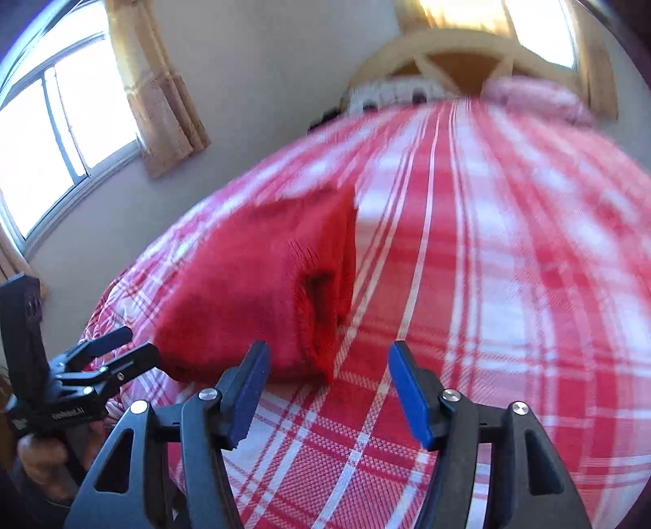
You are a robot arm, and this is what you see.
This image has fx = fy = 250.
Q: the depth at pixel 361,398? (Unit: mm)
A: 166
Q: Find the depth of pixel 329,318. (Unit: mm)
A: 185
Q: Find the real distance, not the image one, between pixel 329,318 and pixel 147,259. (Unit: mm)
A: 495
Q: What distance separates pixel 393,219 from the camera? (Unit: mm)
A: 301
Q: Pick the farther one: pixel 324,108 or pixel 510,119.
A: pixel 324,108
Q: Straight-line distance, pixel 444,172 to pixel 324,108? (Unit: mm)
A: 1744
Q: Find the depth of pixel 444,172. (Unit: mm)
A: 358
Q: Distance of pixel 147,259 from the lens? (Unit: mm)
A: 454
